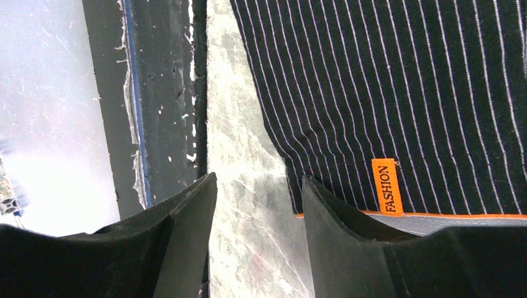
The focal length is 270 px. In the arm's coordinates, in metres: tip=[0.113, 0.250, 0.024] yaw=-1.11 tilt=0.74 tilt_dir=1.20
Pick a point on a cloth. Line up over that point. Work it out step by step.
Cloth: at (388, 77)
Spot straight below the gripper: (275, 169)
Offset right in the picture ≈ 0.057 m
Offset up in the picture ≈ 0.058 m
Picture right, in the arm's axes = (cos(yaw), sin(yaw)) = (cos(-1.11), sin(-1.11)) = (0.445, -0.896)
Picture up, in the arm's axes = (-sin(yaw), cos(yaw)) = (0.896, 0.445)
Move = offset right × picture right + offset up × picture up = 0.057 × (0.445, -0.896) + 0.058 × (0.896, 0.445) = (0.077, -0.025) m
Goal = tip + move = (0.113, 0.250) + (0.077, -0.025) = (0.190, 0.225) m
Length of the move = √(0.077² + (-0.025)²) = 0.081 m
Lined up before the move (within 0.02 m)? 0.081 ≥ 0.02, so no
